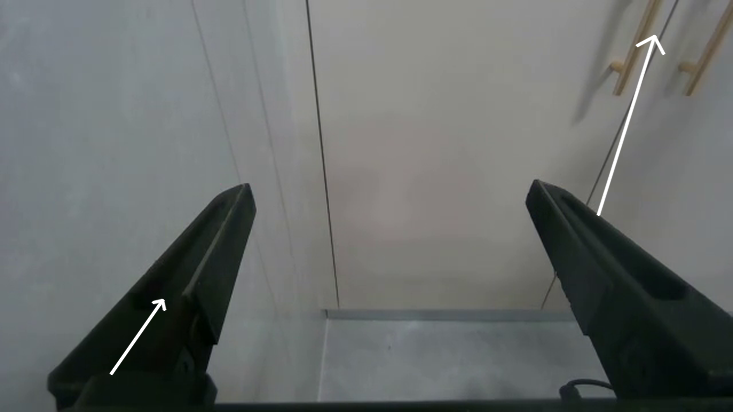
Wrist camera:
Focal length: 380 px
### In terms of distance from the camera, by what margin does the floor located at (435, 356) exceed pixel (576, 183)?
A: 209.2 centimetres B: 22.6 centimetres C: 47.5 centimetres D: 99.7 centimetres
B

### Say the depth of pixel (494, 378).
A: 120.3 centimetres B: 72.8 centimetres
B

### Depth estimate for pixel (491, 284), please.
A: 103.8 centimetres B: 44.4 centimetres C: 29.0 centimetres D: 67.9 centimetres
D

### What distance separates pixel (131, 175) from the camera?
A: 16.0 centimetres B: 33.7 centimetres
A

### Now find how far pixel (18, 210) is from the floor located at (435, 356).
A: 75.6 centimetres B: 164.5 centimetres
A

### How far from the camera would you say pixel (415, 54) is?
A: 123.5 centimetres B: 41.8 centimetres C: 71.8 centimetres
B

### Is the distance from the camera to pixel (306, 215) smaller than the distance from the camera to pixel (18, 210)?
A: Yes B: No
B

